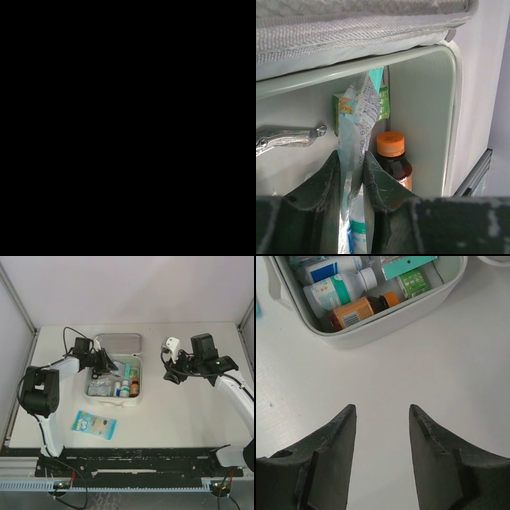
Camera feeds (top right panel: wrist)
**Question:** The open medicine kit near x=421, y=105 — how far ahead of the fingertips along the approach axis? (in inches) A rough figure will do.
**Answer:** 3 in.

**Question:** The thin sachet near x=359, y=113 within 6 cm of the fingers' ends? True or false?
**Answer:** True.

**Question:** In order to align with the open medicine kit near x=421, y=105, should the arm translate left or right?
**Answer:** Right.

